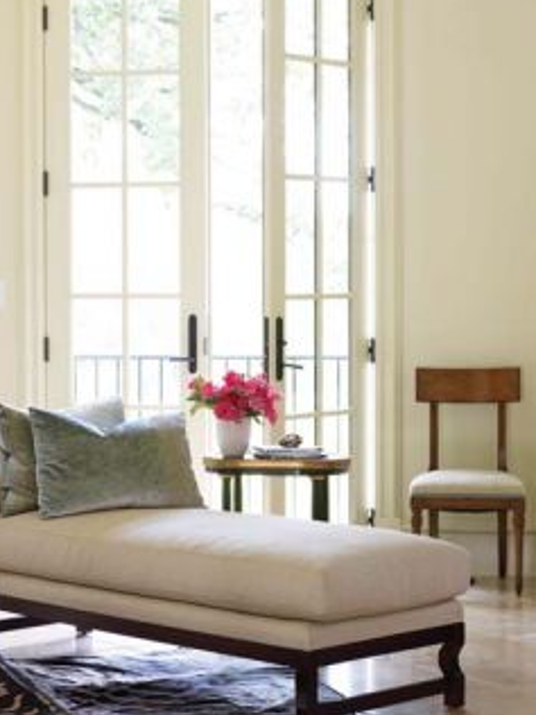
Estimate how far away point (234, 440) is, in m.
6.793
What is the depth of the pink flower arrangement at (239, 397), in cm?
677.3
